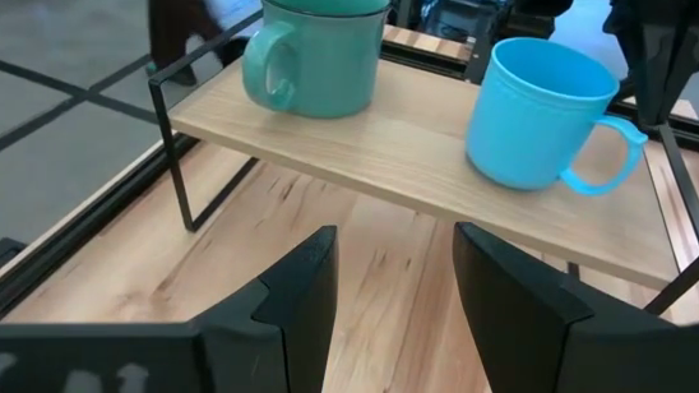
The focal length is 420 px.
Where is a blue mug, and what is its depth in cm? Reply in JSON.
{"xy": [537, 123], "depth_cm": 27.7}
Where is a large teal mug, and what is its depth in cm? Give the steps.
Location: (314, 49)
Edge pixels: (259, 31), (378, 53)
Size in pixels = √((378 − 259)² + (53 − 31)²) = 121 px
True size ≈ 9.7 cm
Depth = focal length × true size ÷ size in pixels = 420 × 9.7 ÷ 121 = 33.7 cm
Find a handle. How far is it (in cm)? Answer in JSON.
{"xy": [634, 135], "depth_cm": 26.3}
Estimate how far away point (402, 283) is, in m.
0.429
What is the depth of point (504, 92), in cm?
28.2
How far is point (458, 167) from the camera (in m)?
0.343
